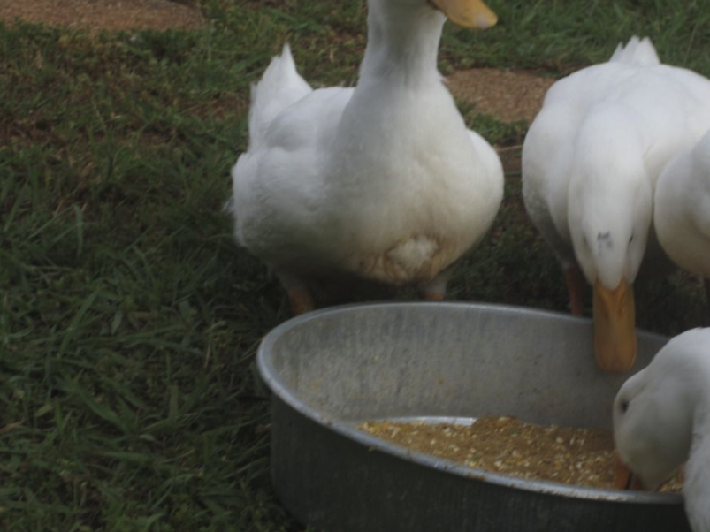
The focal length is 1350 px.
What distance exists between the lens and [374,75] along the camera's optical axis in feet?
12.7

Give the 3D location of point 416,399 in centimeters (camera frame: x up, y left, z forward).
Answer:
(-40, -18, 405)

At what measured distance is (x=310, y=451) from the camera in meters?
3.16

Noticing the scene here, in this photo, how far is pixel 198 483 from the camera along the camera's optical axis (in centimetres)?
349

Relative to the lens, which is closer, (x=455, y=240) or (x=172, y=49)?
(x=455, y=240)

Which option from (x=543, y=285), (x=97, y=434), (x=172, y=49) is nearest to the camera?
(x=97, y=434)

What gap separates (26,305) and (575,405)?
1688mm

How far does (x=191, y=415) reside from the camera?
3781mm

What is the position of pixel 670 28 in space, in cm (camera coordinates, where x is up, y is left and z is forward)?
(122, -162, 691)

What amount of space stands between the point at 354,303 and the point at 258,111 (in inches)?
43.9

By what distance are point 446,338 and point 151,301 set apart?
0.95m

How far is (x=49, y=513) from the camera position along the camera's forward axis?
332cm

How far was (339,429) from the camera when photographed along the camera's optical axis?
3019 millimetres

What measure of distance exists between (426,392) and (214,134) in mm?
1773

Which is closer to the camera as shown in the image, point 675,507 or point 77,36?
point 675,507

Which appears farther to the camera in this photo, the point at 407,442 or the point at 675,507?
the point at 407,442

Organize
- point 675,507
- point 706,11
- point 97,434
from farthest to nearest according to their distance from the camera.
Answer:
point 706,11 → point 97,434 → point 675,507

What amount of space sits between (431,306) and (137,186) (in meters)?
1.45

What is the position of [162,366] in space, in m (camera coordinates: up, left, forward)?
(-0.30, 0.57, 4.01)

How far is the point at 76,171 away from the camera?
191 inches

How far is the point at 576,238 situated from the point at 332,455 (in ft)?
4.00

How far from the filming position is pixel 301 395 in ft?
12.4

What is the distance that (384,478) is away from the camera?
9.85ft
